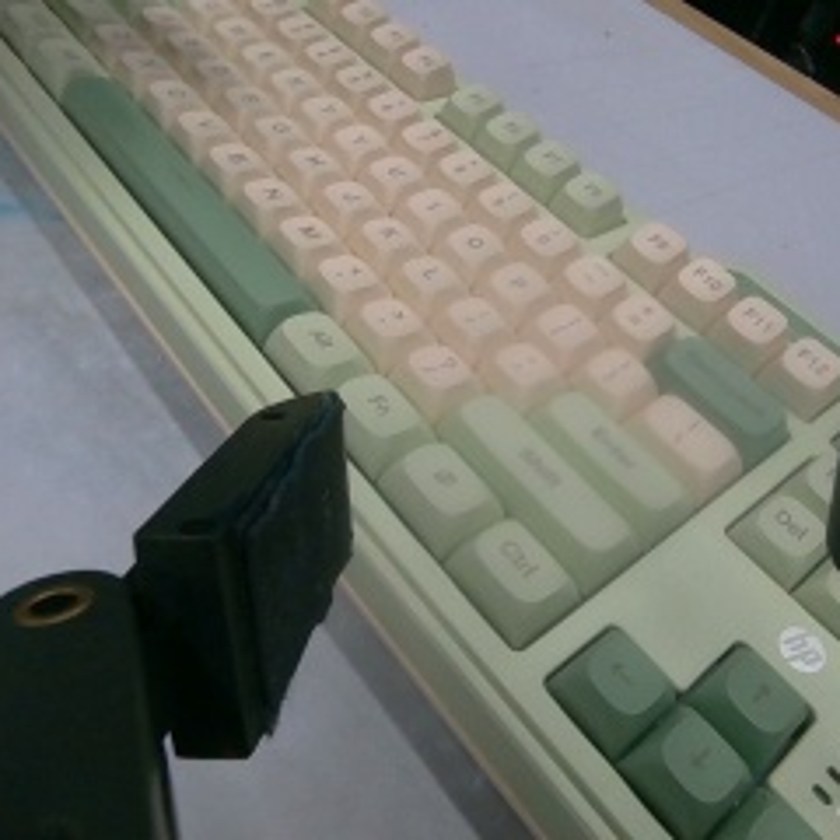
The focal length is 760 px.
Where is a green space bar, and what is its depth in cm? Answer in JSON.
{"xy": [260, 292], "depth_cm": 18.2}
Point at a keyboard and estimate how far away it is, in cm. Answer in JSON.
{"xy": [358, 239], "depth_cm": 20.6}
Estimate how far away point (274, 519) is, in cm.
7.4
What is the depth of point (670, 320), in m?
0.203
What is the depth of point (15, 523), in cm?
15.8
